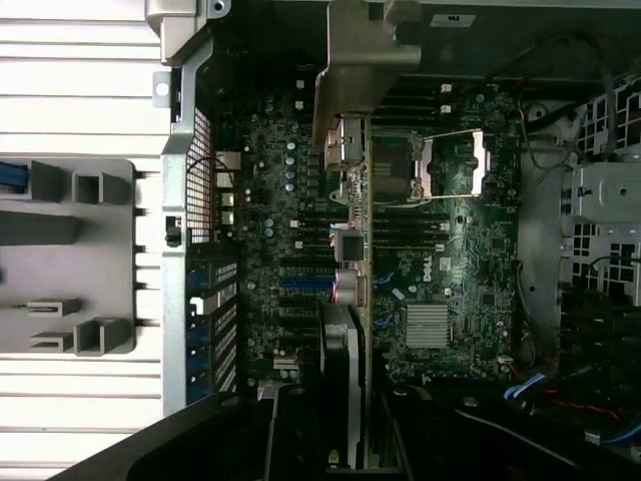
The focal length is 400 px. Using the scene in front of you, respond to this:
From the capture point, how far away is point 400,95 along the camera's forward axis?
39.8 centimetres

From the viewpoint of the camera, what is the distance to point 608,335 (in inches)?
13.17

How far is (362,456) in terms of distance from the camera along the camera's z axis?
12.2 centimetres

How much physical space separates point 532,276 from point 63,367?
520 millimetres

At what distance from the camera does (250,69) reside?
15.07 inches

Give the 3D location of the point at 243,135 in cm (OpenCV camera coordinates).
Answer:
(-7.7, -11.1, 39.9)

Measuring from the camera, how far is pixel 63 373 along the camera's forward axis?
1.410ft

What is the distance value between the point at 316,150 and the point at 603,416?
0.356 meters

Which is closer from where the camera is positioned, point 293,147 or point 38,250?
point 293,147

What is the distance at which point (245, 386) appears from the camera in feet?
1.346

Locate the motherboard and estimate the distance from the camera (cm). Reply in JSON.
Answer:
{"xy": [462, 251], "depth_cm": 40.5}

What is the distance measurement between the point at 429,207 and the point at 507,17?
0.176m

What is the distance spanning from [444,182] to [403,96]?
0.097 m

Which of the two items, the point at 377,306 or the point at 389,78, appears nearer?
the point at 389,78

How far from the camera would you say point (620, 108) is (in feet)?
1.170

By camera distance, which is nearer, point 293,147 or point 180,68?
point 180,68

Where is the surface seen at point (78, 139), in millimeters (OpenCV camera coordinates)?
(-260, -114, 421)

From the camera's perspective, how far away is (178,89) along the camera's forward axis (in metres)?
0.269

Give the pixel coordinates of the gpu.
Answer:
(354,210)
